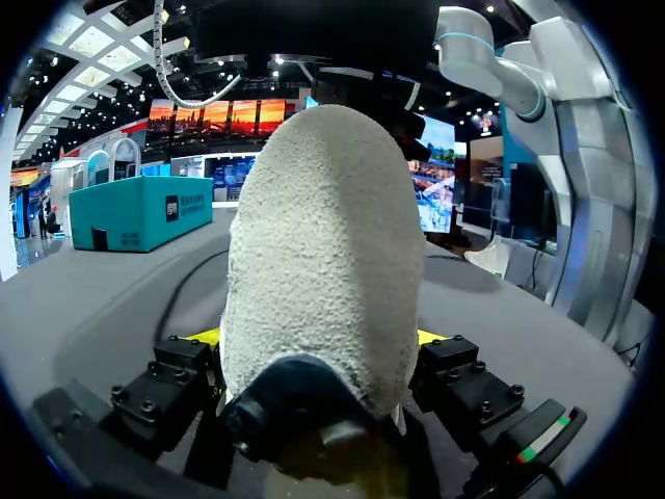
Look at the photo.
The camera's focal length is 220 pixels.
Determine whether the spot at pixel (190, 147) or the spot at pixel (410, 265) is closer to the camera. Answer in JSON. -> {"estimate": "spot at pixel (410, 265)"}
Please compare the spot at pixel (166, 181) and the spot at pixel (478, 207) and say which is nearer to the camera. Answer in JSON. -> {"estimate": "spot at pixel (166, 181)"}
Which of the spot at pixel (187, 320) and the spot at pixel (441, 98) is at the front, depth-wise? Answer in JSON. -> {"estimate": "spot at pixel (187, 320)"}
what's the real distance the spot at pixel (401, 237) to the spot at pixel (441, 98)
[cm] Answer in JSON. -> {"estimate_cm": 565.8}
